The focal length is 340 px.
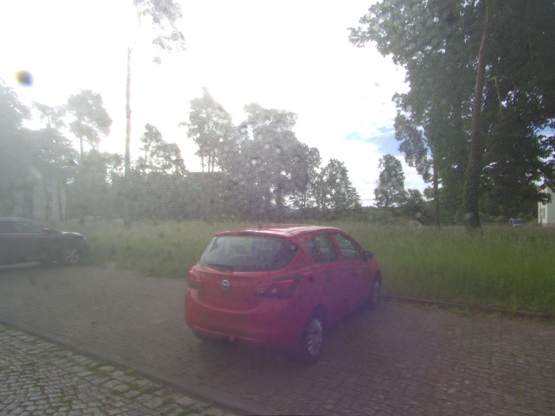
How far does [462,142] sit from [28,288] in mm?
28612

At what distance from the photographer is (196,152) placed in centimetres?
5611

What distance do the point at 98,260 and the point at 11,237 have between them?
2479 mm

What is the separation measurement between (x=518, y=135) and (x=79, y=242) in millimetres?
20501

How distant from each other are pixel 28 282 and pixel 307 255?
26.0 feet

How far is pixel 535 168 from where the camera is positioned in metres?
21.6

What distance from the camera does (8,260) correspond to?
9.98 metres

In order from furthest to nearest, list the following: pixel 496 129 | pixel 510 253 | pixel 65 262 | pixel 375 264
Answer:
pixel 496 129 → pixel 65 262 → pixel 510 253 → pixel 375 264

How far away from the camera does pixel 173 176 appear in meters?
70.8

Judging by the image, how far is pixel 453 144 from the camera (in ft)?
80.7

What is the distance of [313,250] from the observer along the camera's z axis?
4161 millimetres

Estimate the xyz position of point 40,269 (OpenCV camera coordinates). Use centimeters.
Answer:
(-724, 181, 1049)

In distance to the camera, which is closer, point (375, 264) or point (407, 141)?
point (375, 264)

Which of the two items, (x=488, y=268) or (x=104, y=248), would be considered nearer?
(x=488, y=268)

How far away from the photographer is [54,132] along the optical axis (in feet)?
201

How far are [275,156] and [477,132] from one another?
4067 centimetres

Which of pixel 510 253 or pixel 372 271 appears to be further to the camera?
pixel 510 253

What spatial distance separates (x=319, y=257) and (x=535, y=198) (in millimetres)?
23946

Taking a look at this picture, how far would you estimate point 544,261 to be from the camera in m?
5.93

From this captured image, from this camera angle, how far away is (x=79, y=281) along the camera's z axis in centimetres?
854

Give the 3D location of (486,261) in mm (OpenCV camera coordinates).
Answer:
(4506, 1110, 7249)

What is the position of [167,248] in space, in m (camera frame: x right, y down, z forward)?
(-3.67, 1.31, 11.38)

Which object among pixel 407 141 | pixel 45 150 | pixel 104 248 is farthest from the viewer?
pixel 45 150
